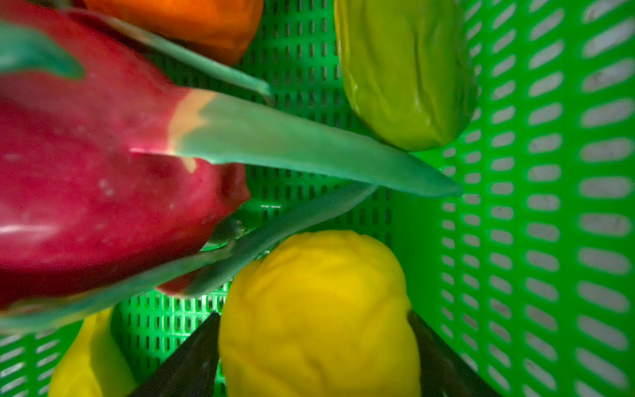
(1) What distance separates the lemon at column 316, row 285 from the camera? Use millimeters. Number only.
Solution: 73
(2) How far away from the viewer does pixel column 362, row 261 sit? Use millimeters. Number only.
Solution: 79
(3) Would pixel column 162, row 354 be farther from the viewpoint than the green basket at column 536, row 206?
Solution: yep
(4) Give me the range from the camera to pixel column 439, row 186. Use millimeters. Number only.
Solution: 78
